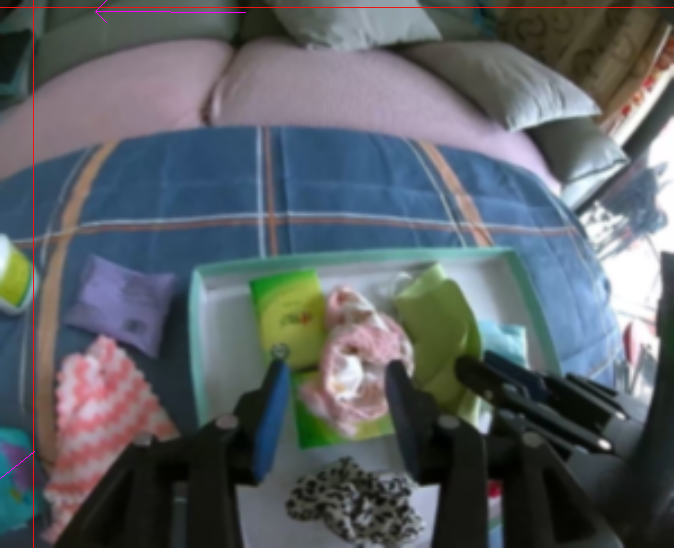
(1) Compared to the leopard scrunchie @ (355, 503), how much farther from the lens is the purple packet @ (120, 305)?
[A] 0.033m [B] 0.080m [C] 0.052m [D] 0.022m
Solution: C
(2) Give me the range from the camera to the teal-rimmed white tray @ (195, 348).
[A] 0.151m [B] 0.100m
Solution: A
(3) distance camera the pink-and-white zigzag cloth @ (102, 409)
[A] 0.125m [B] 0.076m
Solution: A
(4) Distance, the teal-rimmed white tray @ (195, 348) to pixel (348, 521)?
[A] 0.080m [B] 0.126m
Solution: B
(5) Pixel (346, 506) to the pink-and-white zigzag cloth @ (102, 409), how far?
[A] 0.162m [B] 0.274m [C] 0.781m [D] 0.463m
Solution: A
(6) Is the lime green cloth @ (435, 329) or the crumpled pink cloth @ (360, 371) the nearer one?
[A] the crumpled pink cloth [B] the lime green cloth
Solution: A
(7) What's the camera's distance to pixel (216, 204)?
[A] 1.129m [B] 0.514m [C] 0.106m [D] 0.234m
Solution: D
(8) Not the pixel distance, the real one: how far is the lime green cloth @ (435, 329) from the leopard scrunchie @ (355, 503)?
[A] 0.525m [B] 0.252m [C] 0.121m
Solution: C
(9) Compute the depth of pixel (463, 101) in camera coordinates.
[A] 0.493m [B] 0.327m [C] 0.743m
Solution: A
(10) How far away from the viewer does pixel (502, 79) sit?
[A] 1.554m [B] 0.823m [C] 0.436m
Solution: C
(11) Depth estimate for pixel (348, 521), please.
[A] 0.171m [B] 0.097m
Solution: B
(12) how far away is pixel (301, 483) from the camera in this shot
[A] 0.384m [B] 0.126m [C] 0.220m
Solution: B
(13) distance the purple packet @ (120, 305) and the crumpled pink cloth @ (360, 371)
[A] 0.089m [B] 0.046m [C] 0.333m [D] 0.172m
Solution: D
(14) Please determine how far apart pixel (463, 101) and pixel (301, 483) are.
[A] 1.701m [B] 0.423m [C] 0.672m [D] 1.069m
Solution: C
